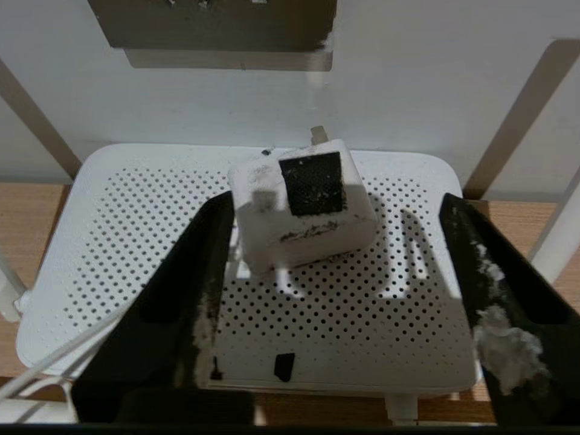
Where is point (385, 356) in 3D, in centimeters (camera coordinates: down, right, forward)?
(6.1, 4.1, 16.8)

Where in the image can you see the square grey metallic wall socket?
[220,24]

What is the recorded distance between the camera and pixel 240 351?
173 mm

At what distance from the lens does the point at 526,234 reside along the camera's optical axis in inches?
9.51

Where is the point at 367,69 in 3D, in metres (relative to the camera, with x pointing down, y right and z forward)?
(-0.065, 0.034, 0.172)

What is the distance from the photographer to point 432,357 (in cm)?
16.7

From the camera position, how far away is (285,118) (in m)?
0.206

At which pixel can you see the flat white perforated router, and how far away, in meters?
(118, 253), 0.195 meters

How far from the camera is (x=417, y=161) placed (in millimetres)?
216

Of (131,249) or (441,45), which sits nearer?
(441,45)

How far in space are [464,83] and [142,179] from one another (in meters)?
0.167

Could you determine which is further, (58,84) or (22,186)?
(22,186)

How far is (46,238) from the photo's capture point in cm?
23.8

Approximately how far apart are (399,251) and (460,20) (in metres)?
0.103

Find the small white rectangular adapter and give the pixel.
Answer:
[304, 209]

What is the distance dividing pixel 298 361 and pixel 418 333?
0.056 metres

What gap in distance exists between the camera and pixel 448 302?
0.177 metres

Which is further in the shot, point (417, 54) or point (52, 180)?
point (52, 180)

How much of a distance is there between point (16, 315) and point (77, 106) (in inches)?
4.28

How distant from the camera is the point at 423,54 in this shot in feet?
0.521
